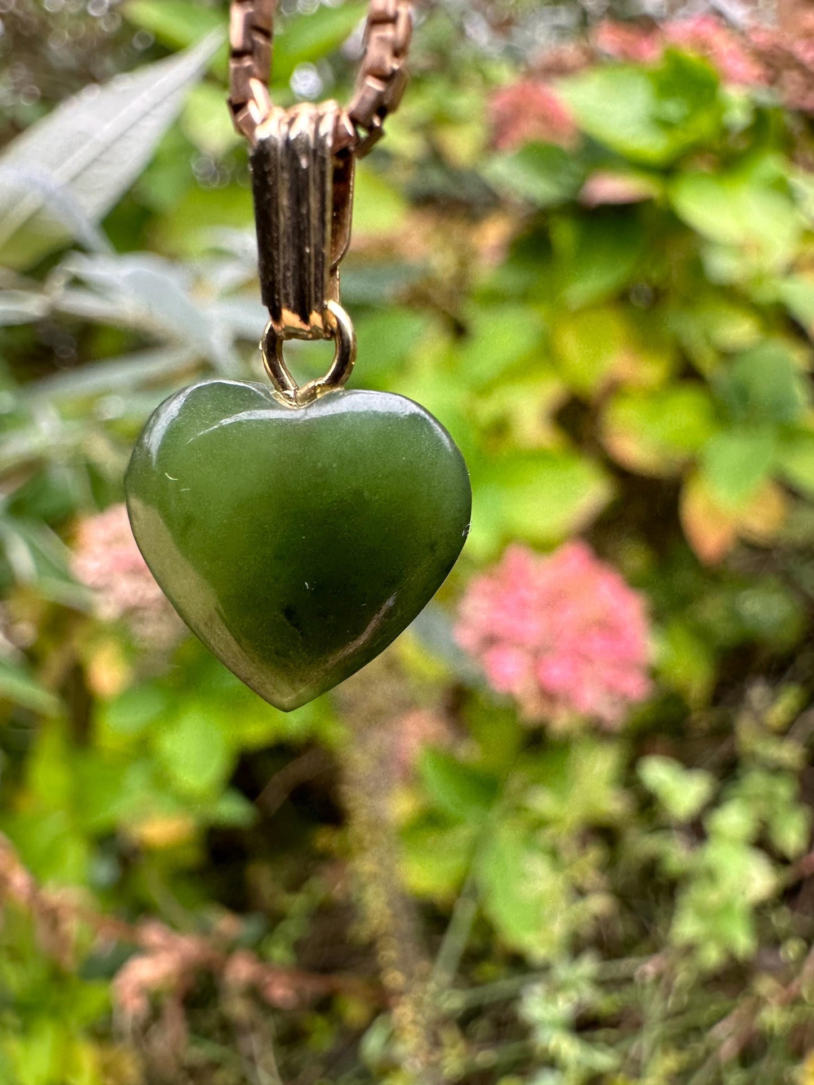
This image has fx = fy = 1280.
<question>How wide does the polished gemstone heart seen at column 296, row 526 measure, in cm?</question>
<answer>Just about 1.5 cm.</answer>
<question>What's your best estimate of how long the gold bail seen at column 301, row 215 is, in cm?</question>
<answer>Estimated 1.1 cm.</answer>
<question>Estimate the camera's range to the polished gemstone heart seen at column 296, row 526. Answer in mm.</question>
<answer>It's about 57 mm away.</answer>
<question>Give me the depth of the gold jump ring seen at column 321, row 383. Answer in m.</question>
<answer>About 0.062 m from the camera.</answer>
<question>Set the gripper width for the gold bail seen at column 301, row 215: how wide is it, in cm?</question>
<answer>0.4 cm, roughly.</answer>
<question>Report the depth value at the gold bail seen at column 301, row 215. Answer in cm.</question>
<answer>Looks like 5.7 cm.</answer>
